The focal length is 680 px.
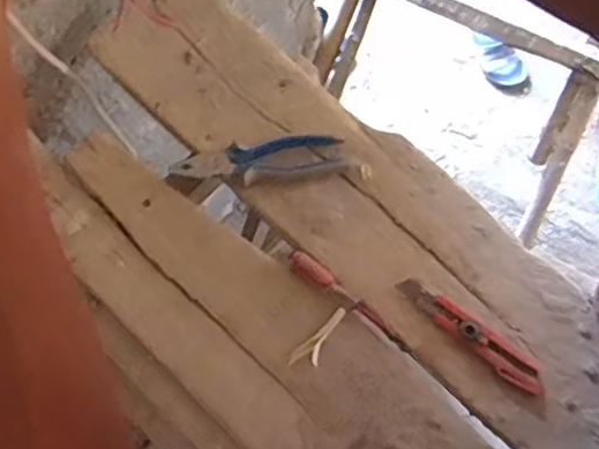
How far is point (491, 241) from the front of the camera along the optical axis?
2.385 feet

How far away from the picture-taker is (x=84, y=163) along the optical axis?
788 mm

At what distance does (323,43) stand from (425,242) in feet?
3.939

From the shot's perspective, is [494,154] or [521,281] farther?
[494,154]

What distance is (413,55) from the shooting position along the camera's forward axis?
197.3cm

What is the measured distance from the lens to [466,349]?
70.3cm

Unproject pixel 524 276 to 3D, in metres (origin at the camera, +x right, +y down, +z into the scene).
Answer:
(0.238, 0.055, 0.714)

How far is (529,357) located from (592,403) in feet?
0.250

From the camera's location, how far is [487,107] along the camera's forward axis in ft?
6.359

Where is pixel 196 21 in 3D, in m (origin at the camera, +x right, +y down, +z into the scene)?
(-0.123, -0.243, 0.829)

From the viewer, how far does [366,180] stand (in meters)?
0.757

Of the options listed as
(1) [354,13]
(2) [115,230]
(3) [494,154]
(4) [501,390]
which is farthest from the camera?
(3) [494,154]

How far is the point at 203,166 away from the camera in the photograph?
76.3 centimetres

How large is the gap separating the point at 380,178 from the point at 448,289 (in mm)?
143

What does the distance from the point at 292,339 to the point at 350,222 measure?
141 mm

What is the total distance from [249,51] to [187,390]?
391 millimetres

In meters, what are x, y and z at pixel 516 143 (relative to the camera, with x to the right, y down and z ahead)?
(0.622, -0.232, 1.935)

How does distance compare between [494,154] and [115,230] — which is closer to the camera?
[115,230]

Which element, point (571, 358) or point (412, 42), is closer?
point (571, 358)

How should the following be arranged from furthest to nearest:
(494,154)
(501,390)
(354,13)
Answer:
(494,154) → (354,13) → (501,390)

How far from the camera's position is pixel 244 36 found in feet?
2.677

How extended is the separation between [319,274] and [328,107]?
0.194 metres

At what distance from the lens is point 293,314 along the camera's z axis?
2.374 ft
